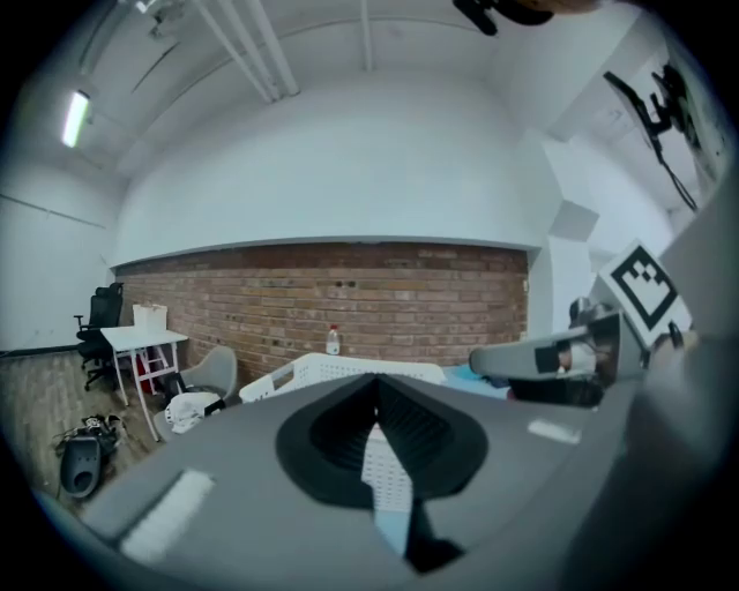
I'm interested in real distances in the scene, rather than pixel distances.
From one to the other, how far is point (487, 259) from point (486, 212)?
264 millimetres

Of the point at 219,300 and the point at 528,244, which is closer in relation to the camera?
the point at 528,244

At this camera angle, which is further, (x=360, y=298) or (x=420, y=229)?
(x=360, y=298)

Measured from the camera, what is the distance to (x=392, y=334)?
0.90m

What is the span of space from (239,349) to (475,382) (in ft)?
4.47

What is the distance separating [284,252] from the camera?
97.1 cm

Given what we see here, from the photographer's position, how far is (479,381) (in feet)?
2.16

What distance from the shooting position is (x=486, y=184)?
775 millimetres

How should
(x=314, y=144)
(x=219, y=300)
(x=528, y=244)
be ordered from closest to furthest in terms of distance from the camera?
(x=528, y=244) < (x=314, y=144) < (x=219, y=300)

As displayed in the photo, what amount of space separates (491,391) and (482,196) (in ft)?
3.08

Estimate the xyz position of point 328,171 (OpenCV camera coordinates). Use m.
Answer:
(-0.231, -0.642, 0.837)

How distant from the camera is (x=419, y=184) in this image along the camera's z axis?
0.80 meters

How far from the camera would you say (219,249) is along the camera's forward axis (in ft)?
3.29

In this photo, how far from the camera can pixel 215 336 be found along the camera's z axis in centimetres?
97.7

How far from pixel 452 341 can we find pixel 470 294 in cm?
27.4

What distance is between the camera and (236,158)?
2.970ft

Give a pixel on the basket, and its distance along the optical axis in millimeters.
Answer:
[312, 372], 448 millimeters

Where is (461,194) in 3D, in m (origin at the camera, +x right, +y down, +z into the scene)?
(0.469, -0.488, 0.782)
